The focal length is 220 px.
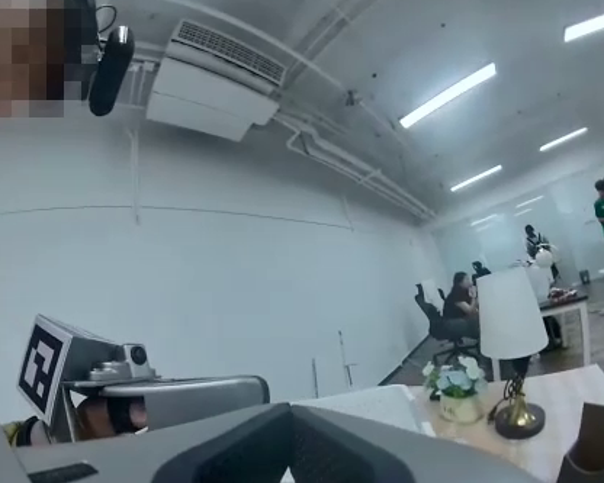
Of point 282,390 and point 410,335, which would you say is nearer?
point 282,390

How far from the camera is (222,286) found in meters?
1.482

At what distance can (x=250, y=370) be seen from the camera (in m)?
1.334

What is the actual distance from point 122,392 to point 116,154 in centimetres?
189.4

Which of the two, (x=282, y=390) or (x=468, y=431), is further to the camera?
(x=282, y=390)

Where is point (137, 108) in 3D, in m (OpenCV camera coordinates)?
(-1.262, -1.120, 1.408)

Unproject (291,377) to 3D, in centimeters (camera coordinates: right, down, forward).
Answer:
(-8.2, 107.0, 150.5)

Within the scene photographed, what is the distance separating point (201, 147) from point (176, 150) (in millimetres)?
244

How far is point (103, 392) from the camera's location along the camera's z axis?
0.079m

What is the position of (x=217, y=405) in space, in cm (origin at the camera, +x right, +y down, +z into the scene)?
(-4.7, 8.8, 9.3)

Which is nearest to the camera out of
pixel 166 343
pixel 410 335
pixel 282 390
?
pixel 166 343

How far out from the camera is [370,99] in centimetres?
263.6

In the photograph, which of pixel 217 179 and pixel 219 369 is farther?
pixel 217 179

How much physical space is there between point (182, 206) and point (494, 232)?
5909mm

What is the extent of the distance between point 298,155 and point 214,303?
2.196 meters

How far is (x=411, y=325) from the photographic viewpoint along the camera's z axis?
3165 millimetres

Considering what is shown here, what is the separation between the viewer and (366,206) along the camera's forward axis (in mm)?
3613

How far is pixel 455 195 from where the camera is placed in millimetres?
4873

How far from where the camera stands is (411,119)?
2.125m

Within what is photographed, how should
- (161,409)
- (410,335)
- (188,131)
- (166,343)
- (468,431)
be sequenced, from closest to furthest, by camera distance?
(161,409)
(468,431)
(166,343)
(188,131)
(410,335)

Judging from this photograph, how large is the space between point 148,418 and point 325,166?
3.405 meters

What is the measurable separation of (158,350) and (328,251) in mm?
1901

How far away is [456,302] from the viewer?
230.6 centimetres
